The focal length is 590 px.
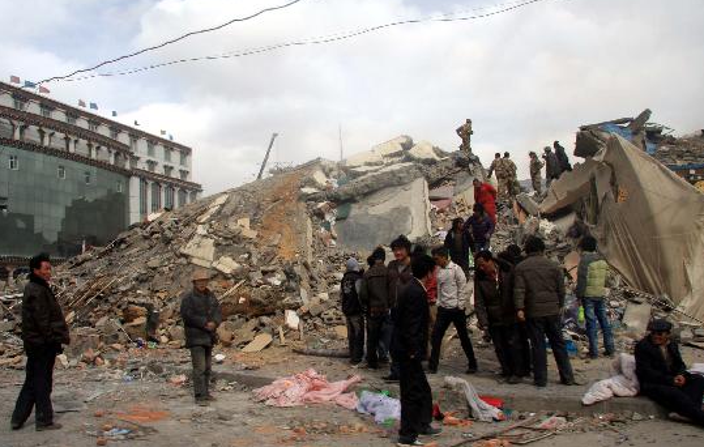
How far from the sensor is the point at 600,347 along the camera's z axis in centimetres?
906

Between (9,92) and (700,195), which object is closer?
(700,195)

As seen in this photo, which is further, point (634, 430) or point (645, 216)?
point (645, 216)

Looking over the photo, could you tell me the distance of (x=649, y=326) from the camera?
19.2ft

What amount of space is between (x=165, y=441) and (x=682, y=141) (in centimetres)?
2039

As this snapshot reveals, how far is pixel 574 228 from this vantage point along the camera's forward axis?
43.9 ft

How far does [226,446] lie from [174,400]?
233cm

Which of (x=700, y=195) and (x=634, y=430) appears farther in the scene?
(x=700, y=195)

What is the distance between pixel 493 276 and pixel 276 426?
10.7 ft

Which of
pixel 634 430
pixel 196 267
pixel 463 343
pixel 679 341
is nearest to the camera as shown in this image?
pixel 634 430

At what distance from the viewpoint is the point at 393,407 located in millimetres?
6284

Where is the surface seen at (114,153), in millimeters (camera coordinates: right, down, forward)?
(-22198, -6523, 55054)

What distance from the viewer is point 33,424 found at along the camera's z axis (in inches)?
239

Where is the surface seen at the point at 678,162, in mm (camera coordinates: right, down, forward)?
(9293, -1729, 17058)

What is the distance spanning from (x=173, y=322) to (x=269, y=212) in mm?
4895

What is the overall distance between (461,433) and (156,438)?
2874mm

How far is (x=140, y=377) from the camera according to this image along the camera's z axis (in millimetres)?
9018

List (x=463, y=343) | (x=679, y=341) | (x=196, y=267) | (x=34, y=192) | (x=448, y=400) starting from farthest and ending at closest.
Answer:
1. (x=34, y=192)
2. (x=196, y=267)
3. (x=679, y=341)
4. (x=463, y=343)
5. (x=448, y=400)

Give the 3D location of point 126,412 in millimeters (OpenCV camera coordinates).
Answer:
(-2556, 2134, 6680)

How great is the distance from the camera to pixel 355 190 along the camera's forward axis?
53.7 feet

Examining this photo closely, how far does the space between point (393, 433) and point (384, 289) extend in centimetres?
263

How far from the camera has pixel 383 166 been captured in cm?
1831

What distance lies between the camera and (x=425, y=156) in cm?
1863
